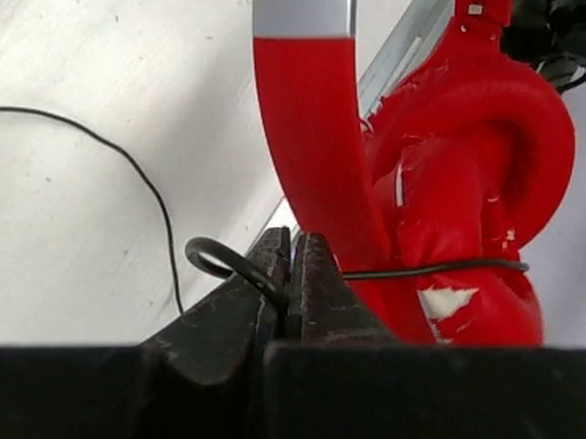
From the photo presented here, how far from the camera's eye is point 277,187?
1.456 feet

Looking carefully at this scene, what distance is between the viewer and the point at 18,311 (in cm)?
38.8

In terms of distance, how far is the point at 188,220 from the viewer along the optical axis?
422mm

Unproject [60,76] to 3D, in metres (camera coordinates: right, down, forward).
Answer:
(-0.143, -0.089, 0.383)

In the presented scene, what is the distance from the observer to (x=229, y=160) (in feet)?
1.41

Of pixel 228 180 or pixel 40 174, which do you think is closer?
pixel 40 174

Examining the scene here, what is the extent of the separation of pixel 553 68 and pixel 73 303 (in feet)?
1.23

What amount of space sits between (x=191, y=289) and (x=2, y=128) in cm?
15.6

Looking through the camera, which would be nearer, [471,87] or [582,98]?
[471,87]

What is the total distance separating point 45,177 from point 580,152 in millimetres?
451

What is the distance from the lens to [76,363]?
0.04m

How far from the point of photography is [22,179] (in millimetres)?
381

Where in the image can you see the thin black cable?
(239, 269)

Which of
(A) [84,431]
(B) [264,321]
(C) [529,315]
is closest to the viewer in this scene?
(A) [84,431]

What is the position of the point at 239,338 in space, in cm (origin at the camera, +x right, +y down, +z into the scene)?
(-0.7, 1.6, 8.5)

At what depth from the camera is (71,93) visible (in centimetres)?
38.6

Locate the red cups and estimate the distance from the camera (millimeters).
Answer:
(480, 163), 218 millimeters

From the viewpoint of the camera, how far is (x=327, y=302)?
3.87 inches
